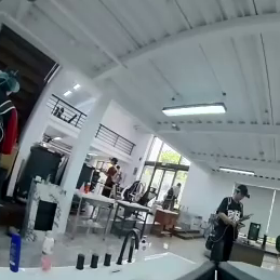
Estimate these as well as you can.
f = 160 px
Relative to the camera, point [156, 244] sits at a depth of 133.9 inches.
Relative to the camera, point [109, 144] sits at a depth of 289.5 inches.
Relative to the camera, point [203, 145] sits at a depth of 173.7 inches.
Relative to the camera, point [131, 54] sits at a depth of 98.1 inches.
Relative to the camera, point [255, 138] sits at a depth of 116.3 inches.
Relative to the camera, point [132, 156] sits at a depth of 258.1 inches.
